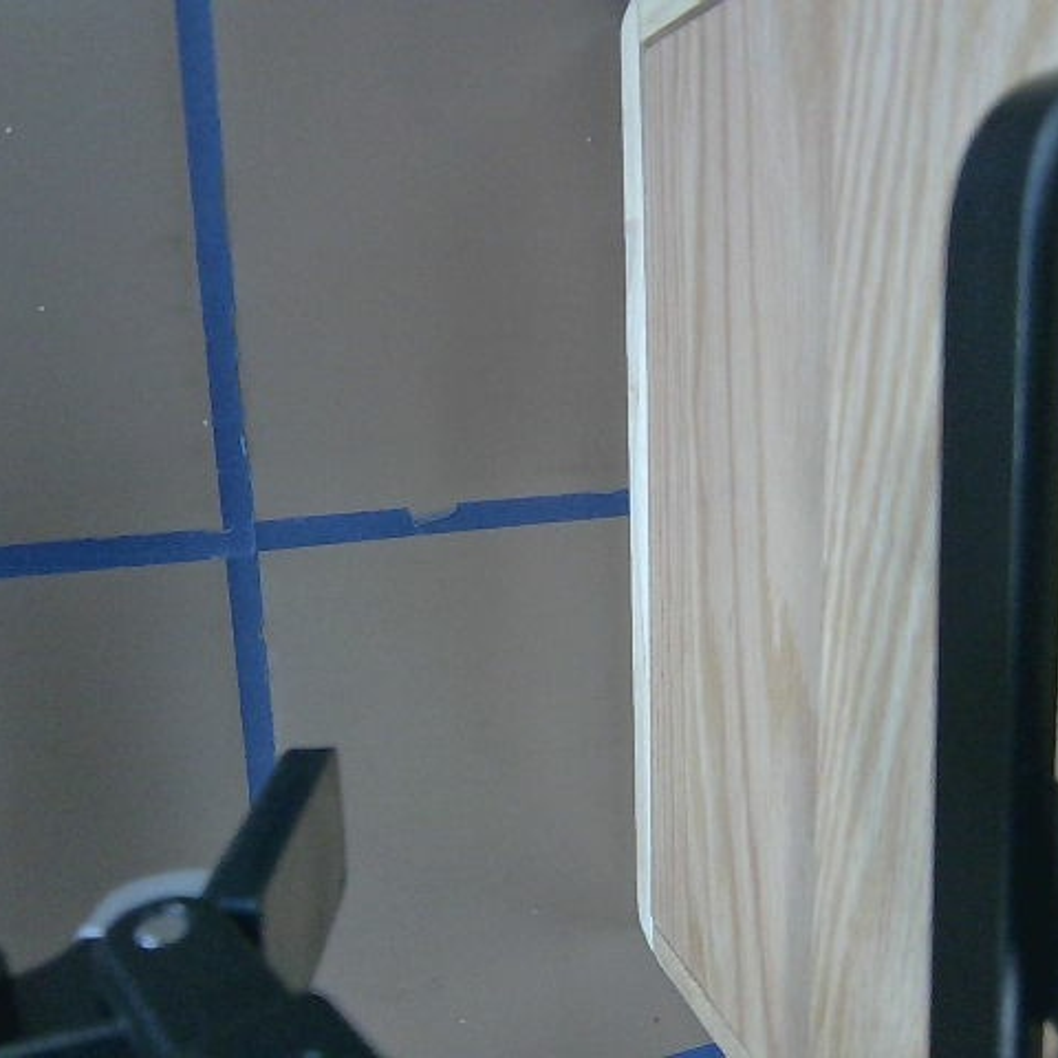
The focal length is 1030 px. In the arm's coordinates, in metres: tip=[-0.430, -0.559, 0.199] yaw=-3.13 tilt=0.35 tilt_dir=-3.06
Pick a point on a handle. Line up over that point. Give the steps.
Handle: pixel (995, 576)
Spot straight below the gripper: (417, 543)
Error right in the image ≈ 0.023 m
Error up in the image ≈ 0.040 m (measured parallel to the ground, though from here the point appears below the landing spot)
Image right, in the arm's axes = (cos(yaw), sin(yaw)) = (cos(-3.13), sin(-3.13)) = (-1.000, -0.012)
Image up, in the arm's axes = (-sin(yaw), cos(yaw)) = (0.012, -1.000)
Move = error right × image right + error up × image up = 0.023 × (-1.000, -0.012) + 0.040 × (0.012, -1.000) = (-0.023, -0.040) m
Goal = tip + move = (-0.430, -0.559) + (-0.023, -0.040) = (-0.453, -0.599) m
Distance to move = √((-0.023)² + (-0.040)²) = 0.046 m
Lined up before moving (within 0.02 m)? 0.046 ≥ 0.02, so no
